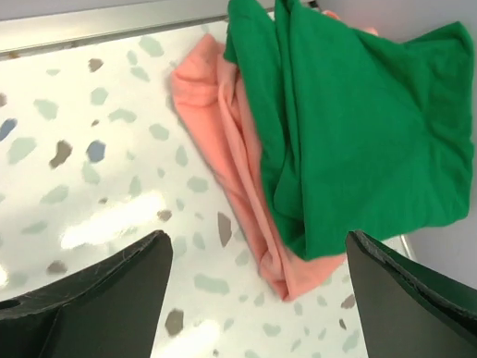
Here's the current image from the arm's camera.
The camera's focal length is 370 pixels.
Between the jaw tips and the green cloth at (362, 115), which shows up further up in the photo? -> The green cloth at (362, 115).
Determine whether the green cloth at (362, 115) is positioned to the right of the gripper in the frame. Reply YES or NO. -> YES.
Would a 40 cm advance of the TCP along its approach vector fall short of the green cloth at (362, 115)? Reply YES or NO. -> NO.
